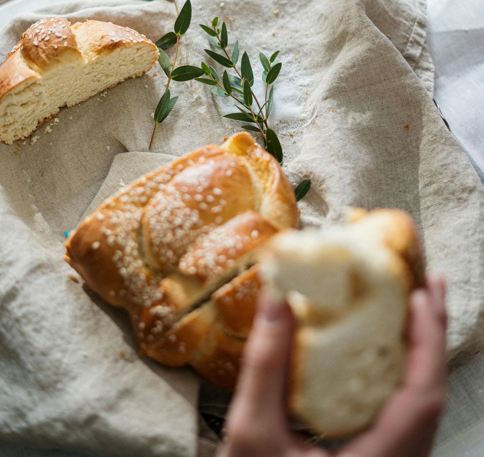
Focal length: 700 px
What's the range from the camera to the eucalyptus sprig at (245,88) in cm? about 51.0 cm
how far is it the eucalyptus sprig at (245,88) to the thin plant stem at (167,85)
In cm, please. about 6.4 cm
need distance point (351,324) to the braided bread loaf at (189,253)
In cm, please. about 12.6 cm
From the camera's viewpoint, is the braided bread loaf at (189,253) closer in than the thin plant stem at (167,85)? Return a boolean. true
Camera distance of the torn bread piece at (346,315) in cm? about 32.4 cm
